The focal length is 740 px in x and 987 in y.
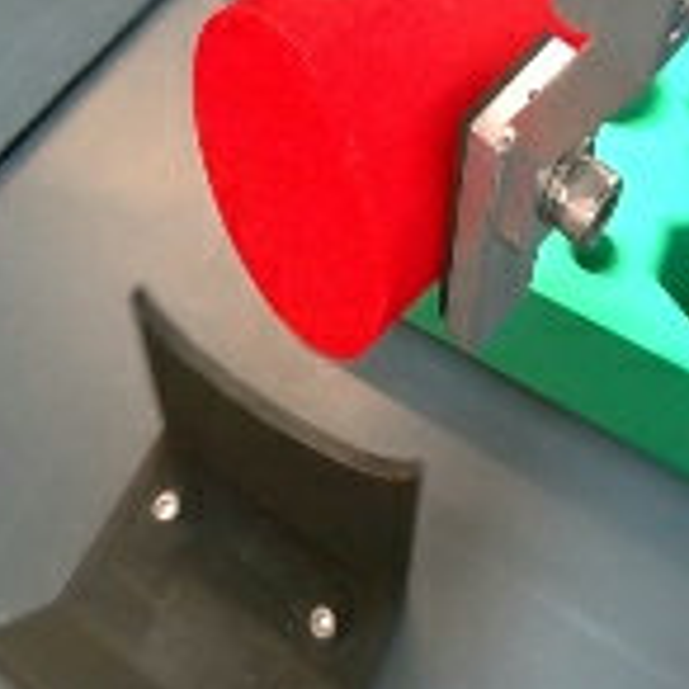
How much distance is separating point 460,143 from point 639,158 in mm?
257

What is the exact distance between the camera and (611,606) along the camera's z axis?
0.299 m

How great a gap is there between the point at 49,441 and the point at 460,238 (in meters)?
0.258

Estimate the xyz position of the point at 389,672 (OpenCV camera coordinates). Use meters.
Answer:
(0.017, 0.096, 0.286)

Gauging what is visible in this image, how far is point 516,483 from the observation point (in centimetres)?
32.5

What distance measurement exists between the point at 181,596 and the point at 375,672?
79 millimetres

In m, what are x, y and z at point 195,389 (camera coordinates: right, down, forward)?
(-0.058, 0.013, 0.289)

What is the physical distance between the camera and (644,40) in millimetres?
95

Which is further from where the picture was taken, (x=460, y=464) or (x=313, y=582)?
(x=460, y=464)

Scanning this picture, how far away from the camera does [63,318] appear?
36.5 cm

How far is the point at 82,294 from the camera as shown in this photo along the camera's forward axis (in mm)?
372

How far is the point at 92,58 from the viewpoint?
0.451 m

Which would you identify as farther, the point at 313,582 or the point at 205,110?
the point at 313,582

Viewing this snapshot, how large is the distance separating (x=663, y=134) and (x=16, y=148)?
35.2cm

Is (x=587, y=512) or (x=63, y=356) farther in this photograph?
(x=63, y=356)

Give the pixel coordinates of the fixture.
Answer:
(214, 596)

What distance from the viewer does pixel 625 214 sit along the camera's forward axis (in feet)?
1.089

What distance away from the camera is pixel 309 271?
14.1 cm
